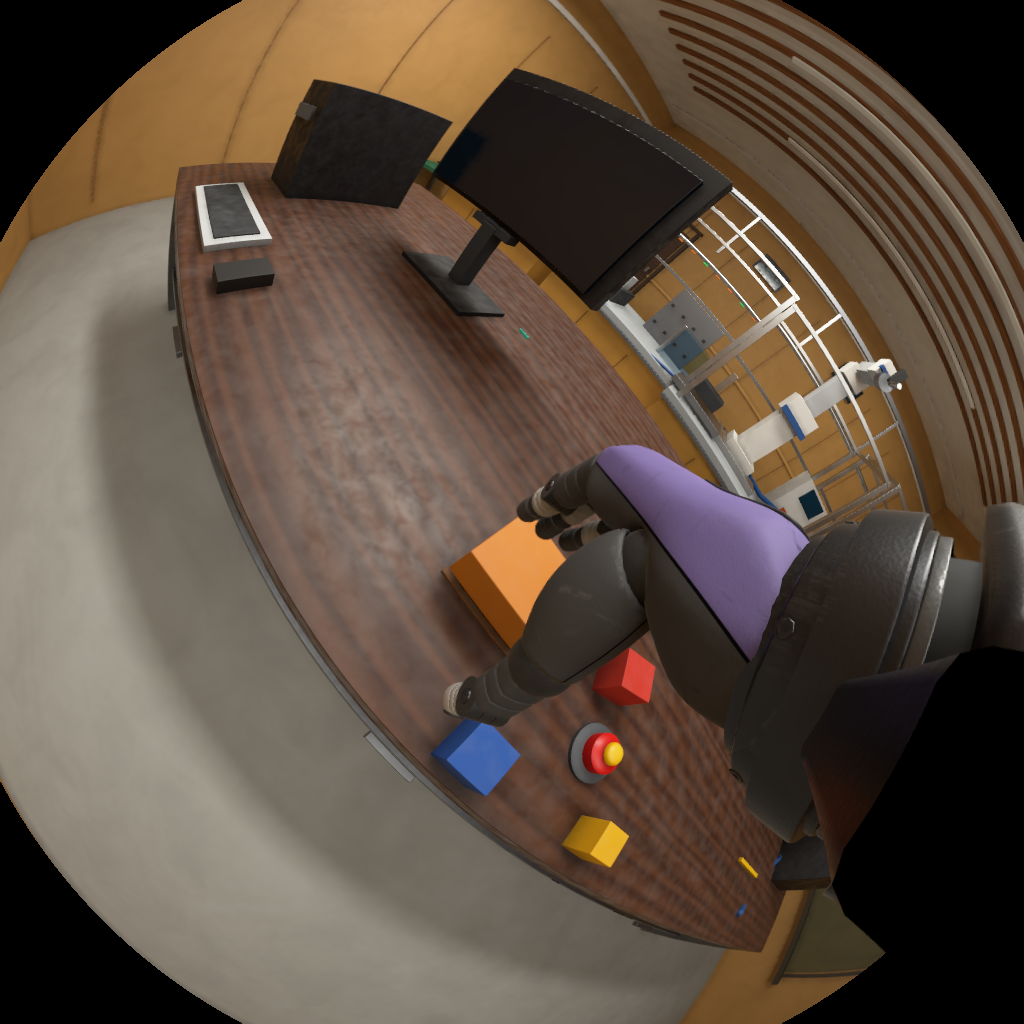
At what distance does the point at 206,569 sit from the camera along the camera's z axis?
82.7 centimetres

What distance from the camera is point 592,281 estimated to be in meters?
0.734

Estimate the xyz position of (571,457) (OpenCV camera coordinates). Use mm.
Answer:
(153, -140, 882)

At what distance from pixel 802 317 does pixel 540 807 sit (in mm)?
2450

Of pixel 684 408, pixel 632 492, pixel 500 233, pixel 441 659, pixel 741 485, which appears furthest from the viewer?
pixel 741 485

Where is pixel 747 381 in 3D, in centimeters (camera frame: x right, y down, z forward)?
(407.3, -225.7, 478.2)

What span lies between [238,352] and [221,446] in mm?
214

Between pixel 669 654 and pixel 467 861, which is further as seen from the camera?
pixel 467 861

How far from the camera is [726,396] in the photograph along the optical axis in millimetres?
5129

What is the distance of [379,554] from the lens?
0.479 meters

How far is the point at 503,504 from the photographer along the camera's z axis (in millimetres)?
668

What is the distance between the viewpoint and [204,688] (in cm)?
66.8

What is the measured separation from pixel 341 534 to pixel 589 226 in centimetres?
89.8

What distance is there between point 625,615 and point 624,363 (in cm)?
257.5

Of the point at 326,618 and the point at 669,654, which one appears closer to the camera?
the point at 669,654

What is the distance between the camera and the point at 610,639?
0.264 ft

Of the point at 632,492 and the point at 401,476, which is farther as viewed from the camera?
the point at 401,476

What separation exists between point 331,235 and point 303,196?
386 millimetres

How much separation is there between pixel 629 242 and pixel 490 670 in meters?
0.923

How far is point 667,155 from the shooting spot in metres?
0.452

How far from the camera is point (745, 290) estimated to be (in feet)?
13.412

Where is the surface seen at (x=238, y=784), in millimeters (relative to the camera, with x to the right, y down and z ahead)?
(-826, 823, 583)

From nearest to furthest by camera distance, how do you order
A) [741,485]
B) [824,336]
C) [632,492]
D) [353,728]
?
[632,492] → [353,728] → [741,485] → [824,336]
